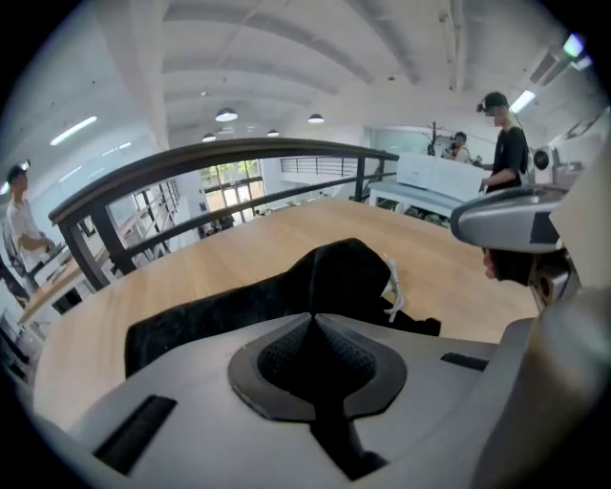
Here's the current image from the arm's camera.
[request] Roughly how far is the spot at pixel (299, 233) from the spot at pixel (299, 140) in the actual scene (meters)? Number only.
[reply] 0.470
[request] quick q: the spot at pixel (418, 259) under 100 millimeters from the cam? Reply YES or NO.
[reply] NO
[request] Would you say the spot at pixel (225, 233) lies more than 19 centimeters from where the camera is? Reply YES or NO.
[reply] YES
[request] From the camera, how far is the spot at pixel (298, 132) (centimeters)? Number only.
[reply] 541.4
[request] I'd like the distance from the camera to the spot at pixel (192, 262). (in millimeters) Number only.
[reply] 268
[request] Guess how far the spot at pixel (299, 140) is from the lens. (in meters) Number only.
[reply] 0.560
